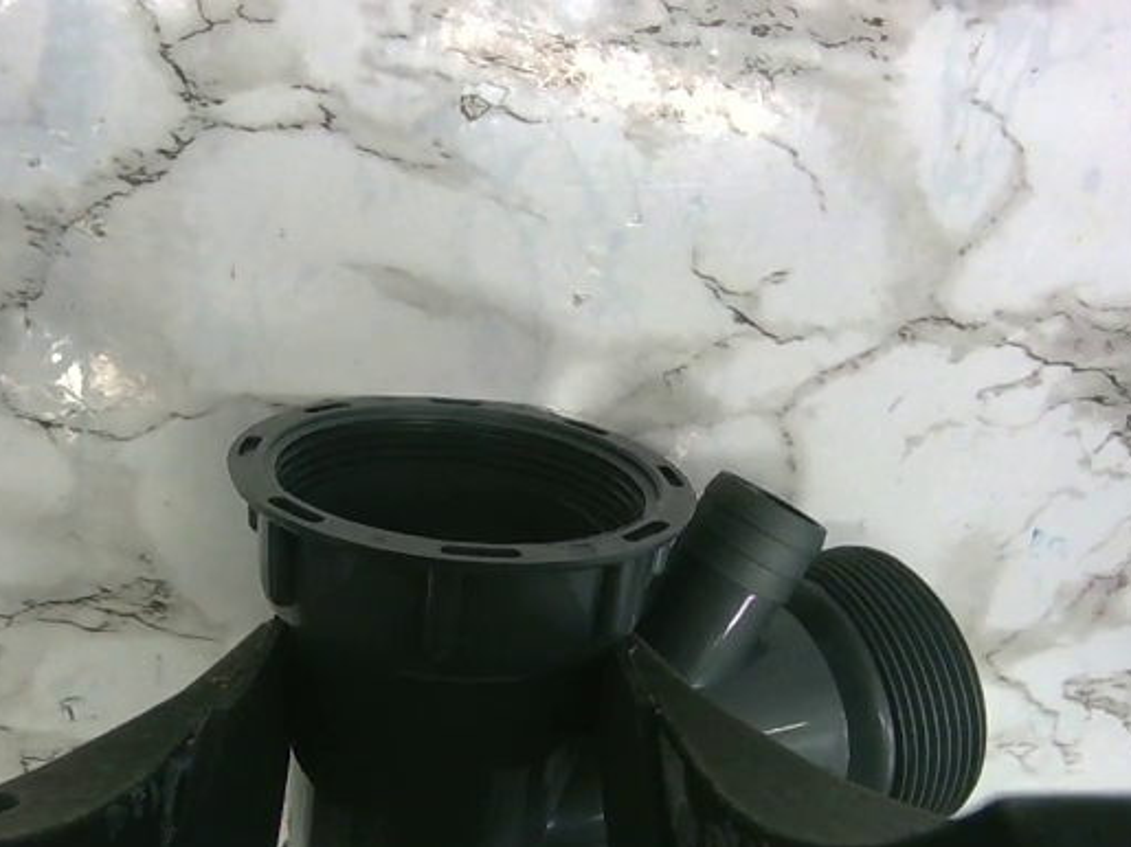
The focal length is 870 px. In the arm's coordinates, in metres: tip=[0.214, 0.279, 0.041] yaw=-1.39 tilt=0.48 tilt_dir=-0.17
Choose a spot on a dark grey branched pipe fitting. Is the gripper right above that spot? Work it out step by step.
Dark grey branched pipe fitting: pixel (464, 549)
Where the gripper would land: (447, 645)
Offset right in the picture ≈ -0.001 m
Offset up in the picture ≈ 0.031 m
Picture right, in the arm's axes = (cos(yaw), sin(yaw)) = (cos(-1.39), sin(-1.39)) = (0.180, -0.984)
Picture up, in the arm's axes = (-sin(yaw), cos(yaw)) = (0.984, 0.180)
Move = offset right × picture right + offset up × picture up = -0.001 × (0.180, -0.984) + 0.031 × (0.984, 0.180) = (0.030, 0.007) m
New position = tip + move = (0.214, 0.279) + (0.030, 0.007) = (0.244, 0.286) m
Length of the move = √(0.030² + 0.007²) = 0.031 m
Lined up (within 0.02 m)? 0.031 ≥ 0.02, so no
